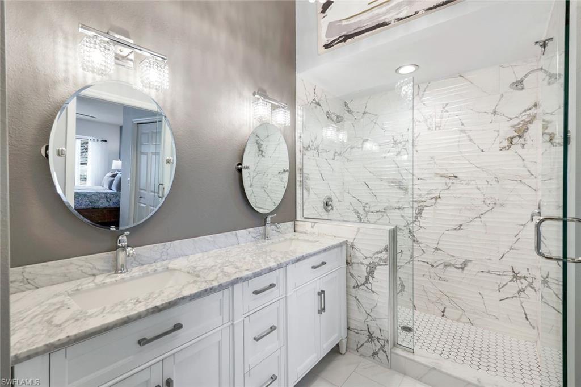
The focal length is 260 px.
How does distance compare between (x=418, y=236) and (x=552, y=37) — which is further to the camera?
(x=418, y=236)

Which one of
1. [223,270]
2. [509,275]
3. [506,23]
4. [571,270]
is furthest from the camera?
[509,275]

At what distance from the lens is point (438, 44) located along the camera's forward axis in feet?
6.24

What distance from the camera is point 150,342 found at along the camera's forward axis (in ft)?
3.00

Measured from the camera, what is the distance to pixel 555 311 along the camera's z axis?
1331 mm

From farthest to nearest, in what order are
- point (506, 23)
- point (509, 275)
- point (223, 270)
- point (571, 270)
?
1. point (509, 275)
2. point (506, 23)
3. point (223, 270)
4. point (571, 270)

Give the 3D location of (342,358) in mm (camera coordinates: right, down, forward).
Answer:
(401, 1272, 2004)

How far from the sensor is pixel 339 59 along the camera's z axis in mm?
2137

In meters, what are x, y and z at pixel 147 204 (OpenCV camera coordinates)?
(-0.79, 0.06, 1.43)

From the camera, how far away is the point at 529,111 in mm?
2156

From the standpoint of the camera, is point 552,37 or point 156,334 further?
point 552,37

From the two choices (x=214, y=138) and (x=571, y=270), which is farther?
(x=214, y=138)

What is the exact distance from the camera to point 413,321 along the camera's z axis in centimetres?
204

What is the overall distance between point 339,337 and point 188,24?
2.43 metres

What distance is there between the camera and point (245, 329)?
1.25 metres

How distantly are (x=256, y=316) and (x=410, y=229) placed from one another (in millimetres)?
1483

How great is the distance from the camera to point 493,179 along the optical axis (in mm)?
2301

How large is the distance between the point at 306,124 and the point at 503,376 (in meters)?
2.39

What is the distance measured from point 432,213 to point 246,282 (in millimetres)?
2114

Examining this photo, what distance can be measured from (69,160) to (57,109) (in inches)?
8.9

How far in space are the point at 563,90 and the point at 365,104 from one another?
1562 mm

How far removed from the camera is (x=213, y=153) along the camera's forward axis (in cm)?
177

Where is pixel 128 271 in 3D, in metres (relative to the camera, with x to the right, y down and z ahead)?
(-0.81, 0.39, 1.30)
